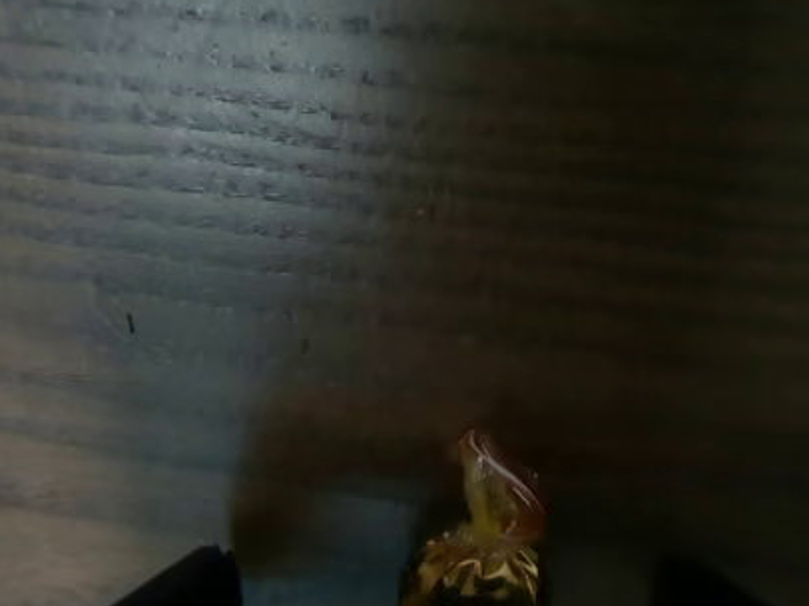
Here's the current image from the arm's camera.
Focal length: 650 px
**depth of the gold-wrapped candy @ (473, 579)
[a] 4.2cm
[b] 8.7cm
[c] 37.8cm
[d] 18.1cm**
[b] 8.7cm

